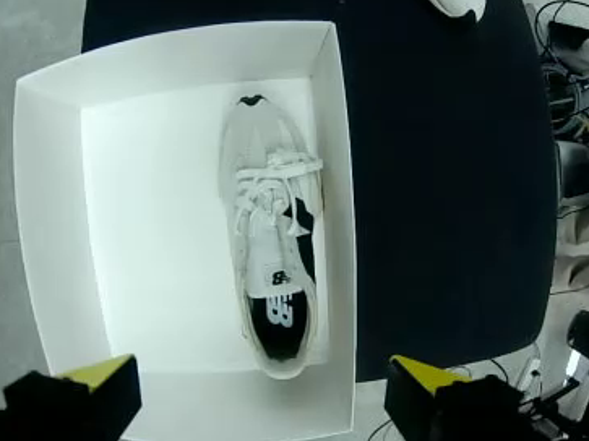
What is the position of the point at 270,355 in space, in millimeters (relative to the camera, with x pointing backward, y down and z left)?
(-318, 133, 22)

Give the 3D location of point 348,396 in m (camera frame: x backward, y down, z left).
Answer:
(-0.297, 0.168, -0.055)

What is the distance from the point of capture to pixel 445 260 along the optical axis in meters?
0.42

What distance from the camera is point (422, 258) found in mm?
422

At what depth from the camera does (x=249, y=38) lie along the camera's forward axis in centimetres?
27.4

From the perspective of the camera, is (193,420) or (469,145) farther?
(469,145)

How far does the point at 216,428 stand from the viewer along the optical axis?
0.30 metres

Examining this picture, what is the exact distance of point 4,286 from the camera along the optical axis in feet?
3.61

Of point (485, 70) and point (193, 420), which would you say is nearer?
point (193, 420)

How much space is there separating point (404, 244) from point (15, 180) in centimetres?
44.2

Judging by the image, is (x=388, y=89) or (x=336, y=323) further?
(x=388, y=89)

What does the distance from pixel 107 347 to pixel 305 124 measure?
38.7 centimetres

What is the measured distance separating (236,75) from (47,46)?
1311mm

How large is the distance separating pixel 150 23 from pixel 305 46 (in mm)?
233

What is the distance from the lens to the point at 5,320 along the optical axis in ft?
3.64

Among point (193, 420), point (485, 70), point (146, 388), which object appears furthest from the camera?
point (485, 70)

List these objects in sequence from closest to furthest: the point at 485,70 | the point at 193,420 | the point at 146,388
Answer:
the point at 193,420
the point at 146,388
the point at 485,70

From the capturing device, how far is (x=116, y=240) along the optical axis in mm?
384

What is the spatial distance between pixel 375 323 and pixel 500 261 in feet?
0.69

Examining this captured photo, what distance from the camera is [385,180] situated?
16.19 inches

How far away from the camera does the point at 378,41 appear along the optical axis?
399mm

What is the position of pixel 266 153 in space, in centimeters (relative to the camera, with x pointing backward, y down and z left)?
(-33.2, -6.6, 2.6)

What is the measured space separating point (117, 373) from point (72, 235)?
32.9 cm
